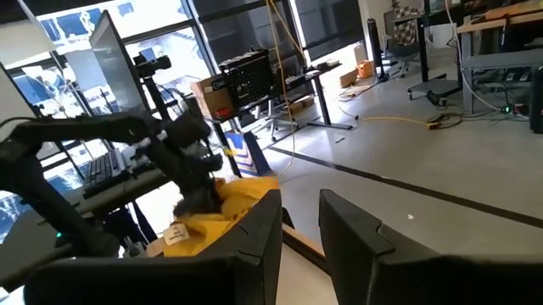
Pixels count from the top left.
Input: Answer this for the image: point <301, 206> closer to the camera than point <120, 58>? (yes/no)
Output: no
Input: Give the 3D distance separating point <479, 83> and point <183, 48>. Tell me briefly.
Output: Around 3.37 m.
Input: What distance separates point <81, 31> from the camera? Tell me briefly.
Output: Roughly 2.93 m from the viewpoint.
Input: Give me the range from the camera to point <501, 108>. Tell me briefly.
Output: Roughly 2.53 m from the viewpoint.
